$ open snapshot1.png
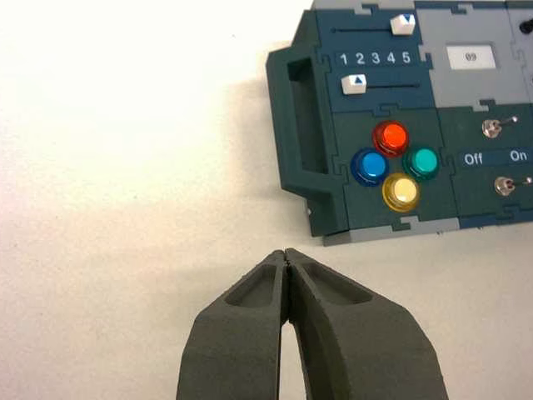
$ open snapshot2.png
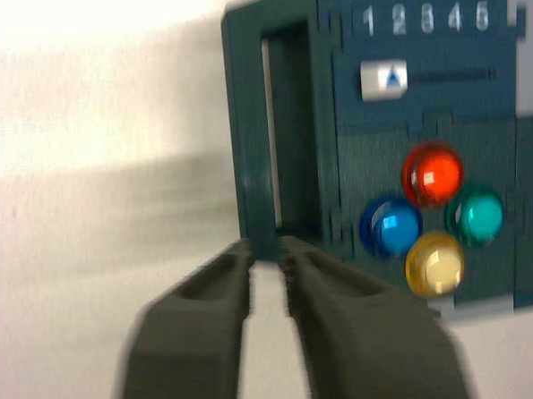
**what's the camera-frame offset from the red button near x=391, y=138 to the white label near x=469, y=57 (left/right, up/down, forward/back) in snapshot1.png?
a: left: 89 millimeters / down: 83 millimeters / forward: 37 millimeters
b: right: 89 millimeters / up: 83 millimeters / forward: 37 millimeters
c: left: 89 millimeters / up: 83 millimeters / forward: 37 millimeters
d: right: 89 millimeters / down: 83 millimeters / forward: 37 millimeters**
b

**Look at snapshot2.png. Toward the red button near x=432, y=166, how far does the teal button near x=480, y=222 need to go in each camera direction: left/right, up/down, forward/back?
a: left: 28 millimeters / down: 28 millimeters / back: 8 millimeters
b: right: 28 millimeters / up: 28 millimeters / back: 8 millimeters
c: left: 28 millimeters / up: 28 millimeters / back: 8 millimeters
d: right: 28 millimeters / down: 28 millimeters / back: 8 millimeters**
c

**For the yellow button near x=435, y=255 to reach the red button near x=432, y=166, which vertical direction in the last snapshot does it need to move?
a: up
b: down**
a

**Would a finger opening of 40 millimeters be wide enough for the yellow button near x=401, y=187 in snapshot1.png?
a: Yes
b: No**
a

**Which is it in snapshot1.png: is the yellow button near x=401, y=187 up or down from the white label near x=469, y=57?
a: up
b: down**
b

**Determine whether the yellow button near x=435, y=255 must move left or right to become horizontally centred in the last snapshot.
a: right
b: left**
b

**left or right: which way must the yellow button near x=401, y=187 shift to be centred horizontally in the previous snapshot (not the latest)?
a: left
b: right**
a

